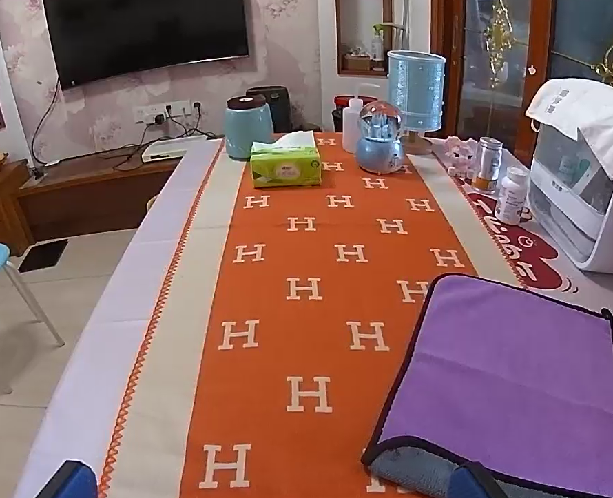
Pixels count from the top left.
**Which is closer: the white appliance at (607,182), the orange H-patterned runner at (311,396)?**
The orange H-patterned runner is closer.

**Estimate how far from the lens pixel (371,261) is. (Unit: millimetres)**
Looks like 611 mm.

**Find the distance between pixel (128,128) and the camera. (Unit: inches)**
I'd say 91.2 in.

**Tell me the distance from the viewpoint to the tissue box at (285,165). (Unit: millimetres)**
804 mm or so.

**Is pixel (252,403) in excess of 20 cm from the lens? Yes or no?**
Yes

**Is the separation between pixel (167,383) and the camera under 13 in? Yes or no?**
No

